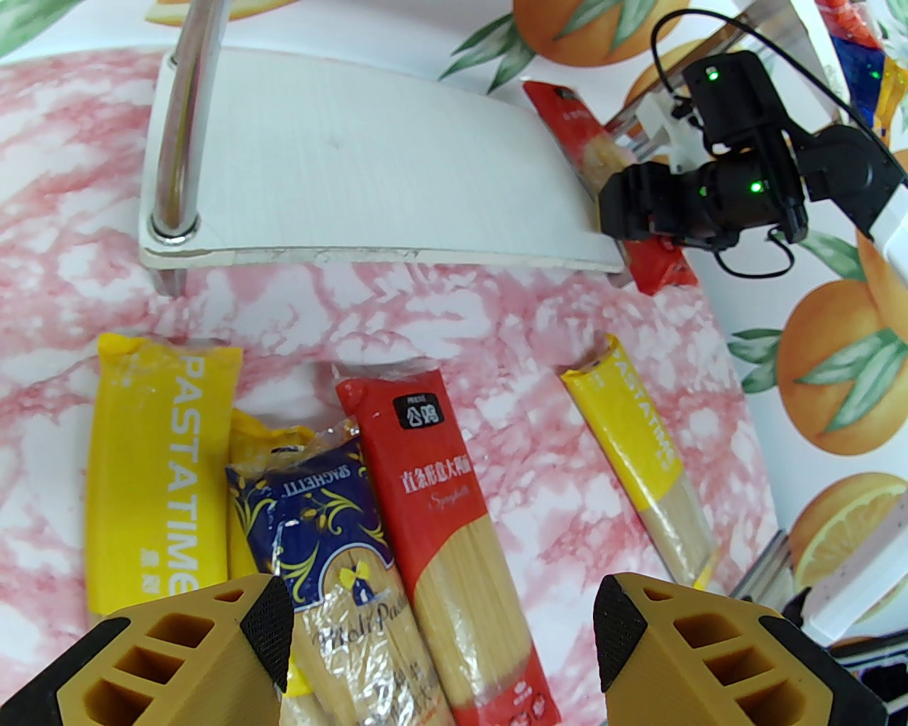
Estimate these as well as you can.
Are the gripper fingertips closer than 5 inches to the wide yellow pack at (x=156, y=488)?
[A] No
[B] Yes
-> A
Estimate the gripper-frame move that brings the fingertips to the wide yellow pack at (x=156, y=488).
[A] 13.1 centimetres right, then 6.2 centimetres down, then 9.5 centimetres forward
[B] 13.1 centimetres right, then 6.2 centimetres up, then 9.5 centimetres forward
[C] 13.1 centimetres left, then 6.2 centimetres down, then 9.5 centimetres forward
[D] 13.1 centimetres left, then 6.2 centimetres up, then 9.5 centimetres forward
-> C
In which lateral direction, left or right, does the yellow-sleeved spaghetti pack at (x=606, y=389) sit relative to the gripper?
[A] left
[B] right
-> B
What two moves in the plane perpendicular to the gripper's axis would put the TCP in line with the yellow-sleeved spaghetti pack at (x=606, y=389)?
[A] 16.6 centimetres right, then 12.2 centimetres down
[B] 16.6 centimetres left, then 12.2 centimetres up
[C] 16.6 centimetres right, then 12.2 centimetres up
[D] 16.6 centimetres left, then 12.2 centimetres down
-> A
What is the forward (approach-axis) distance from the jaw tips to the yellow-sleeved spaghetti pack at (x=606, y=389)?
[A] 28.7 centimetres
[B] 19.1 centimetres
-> A
